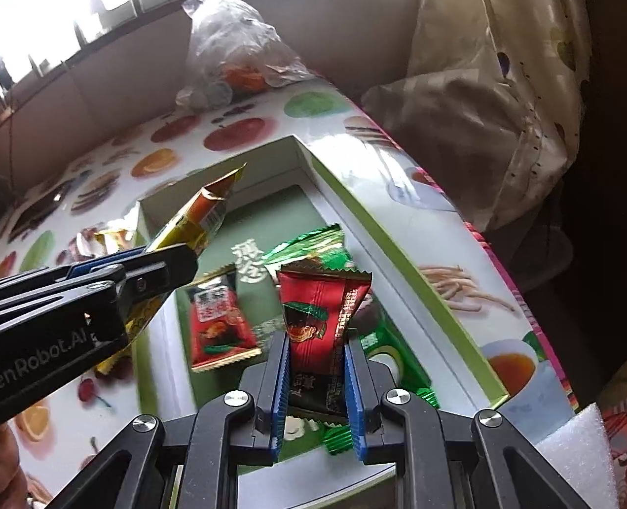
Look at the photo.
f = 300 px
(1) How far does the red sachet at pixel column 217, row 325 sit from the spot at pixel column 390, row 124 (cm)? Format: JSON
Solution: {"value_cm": 51.4}
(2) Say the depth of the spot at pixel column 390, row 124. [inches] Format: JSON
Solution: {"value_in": 21.0}
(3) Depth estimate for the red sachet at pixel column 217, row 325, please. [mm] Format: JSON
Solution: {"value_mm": 160}
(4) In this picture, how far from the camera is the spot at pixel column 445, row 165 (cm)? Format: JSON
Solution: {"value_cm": 48.9}
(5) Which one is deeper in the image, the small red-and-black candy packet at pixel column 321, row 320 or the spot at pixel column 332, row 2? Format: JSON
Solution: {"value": "spot at pixel column 332, row 2"}
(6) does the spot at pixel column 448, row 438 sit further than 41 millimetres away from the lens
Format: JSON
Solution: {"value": true}
